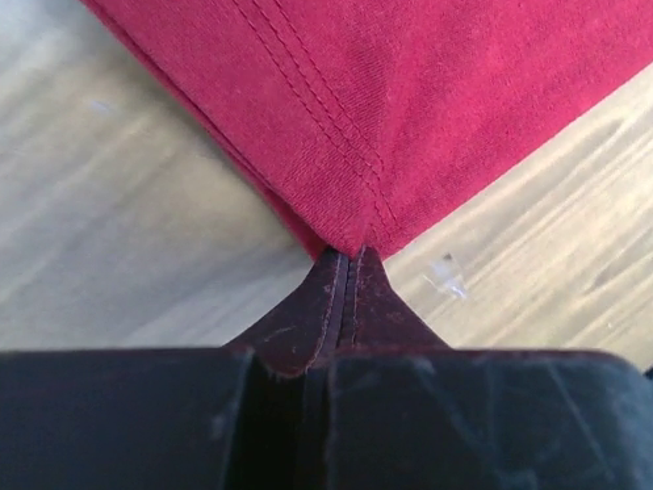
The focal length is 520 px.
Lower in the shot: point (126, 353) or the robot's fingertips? In the shot, point (126, 353) appears lower than the robot's fingertips.
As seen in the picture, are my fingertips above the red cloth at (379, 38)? No.
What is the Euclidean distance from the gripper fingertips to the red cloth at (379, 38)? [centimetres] The red cloth at (379, 38) is 6.1 centimetres away.
